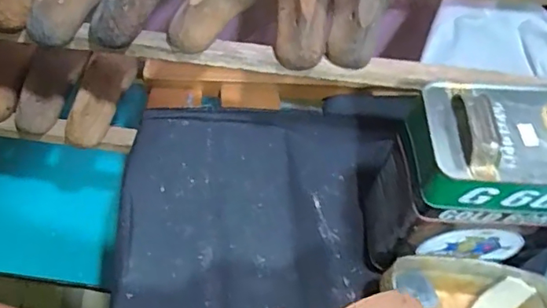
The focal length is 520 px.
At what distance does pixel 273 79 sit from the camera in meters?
0.798

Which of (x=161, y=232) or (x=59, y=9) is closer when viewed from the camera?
(x=59, y=9)

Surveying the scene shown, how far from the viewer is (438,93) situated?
523 millimetres

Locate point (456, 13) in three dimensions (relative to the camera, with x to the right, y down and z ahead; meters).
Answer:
(0.291, -0.231, 0.892)

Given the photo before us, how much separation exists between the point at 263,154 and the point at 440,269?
0.255 meters

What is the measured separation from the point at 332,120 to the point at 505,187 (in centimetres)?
32.6

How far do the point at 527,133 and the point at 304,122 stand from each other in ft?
1.037

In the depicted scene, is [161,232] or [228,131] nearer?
[161,232]

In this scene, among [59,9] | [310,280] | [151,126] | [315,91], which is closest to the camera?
[59,9]

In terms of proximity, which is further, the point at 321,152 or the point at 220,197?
the point at 321,152

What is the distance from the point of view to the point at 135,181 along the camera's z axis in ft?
2.236

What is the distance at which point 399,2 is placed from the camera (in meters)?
1.120

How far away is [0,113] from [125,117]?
0.185m

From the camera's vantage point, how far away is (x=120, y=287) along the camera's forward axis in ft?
1.997

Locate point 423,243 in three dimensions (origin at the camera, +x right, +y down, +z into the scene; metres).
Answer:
(0.154, 0.093, 0.593)

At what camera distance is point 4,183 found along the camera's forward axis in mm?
954

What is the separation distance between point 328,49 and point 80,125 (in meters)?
0.353

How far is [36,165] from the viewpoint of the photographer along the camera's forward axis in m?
0.969

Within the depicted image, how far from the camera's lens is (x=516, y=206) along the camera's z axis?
515 mm

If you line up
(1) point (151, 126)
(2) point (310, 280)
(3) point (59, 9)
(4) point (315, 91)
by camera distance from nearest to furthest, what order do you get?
(3) point (59, 9)
(2) point (310, 280)
(1) point (151, 126)
(4) point (315, 91)

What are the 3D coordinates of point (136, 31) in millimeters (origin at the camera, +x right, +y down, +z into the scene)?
(-157, -140, 571)

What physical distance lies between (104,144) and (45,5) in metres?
0.254

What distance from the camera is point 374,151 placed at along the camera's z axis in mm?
769
